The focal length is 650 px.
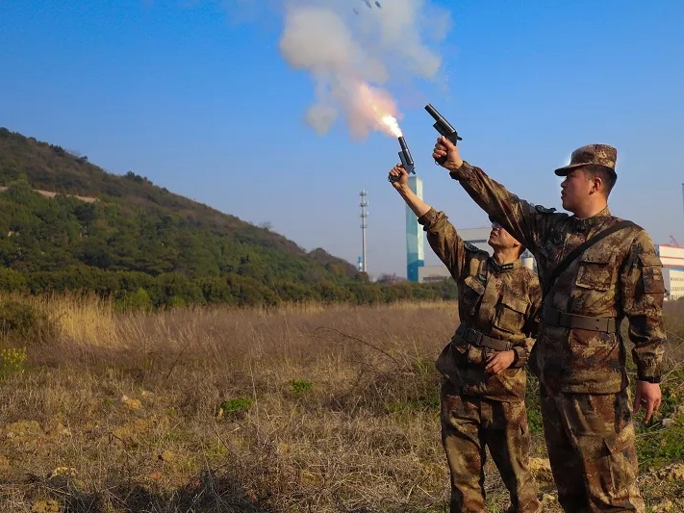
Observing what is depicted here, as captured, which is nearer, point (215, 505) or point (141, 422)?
point (215, 505)

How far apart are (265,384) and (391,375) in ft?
7.04

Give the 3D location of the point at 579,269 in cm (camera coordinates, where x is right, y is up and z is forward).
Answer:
(109, -6, 295)

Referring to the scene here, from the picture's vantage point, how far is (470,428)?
3.73 meters

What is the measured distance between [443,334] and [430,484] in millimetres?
5806

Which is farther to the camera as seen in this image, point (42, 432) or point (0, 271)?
point (0, 271)

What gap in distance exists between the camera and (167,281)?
24586 millimetres

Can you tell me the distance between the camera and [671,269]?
223ft

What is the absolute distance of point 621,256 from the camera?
9.51 feet

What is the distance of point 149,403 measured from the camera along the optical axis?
837cm

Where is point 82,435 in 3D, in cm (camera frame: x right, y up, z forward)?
(-254, -175, 654)

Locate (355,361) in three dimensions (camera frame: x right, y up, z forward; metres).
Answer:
(0.22, -1.67, 10.42)

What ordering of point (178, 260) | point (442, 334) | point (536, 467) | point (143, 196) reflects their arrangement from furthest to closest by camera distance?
point (143, 196)
point (178, 260)
point (442, 334)
point (536, 467)

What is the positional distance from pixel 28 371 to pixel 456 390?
8.60 meters

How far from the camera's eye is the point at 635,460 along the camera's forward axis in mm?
2914

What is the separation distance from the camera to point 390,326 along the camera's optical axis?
13659 millimetres

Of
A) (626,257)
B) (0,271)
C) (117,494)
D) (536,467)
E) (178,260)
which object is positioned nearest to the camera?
(626,257)

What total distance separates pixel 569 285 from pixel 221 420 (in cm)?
533

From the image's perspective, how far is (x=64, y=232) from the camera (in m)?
35.6

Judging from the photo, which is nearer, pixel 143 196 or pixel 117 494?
pixel 117 494

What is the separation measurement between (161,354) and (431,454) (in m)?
7.02

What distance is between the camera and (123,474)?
15.7 feet

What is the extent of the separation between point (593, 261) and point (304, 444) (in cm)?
309
